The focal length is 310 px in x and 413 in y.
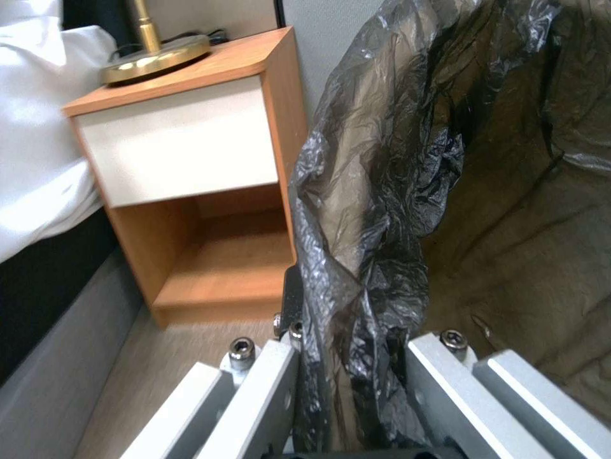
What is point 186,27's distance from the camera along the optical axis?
2.374ft

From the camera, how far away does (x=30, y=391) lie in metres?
0.489

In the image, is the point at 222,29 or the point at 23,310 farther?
the point at 222,29

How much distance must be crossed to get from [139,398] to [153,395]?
0.090 ft

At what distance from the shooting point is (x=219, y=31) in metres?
0.709

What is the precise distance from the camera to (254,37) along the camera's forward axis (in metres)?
0.672

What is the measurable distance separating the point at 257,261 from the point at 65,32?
494 millimetres

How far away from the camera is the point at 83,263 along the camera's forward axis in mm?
594

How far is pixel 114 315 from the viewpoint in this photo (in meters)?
0.678

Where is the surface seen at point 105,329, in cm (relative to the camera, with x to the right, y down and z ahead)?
(-41.9, 15.2, 65.1)

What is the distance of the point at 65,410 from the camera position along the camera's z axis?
543 millimetres

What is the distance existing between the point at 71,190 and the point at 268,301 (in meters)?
0.389

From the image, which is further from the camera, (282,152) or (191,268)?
(191,268)

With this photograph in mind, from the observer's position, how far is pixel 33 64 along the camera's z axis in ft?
1.630

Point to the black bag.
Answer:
(370, 242)

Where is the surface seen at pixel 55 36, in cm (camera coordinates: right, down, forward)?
(-42.7, -25.3, 52.8)

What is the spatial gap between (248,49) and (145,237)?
1.217ft
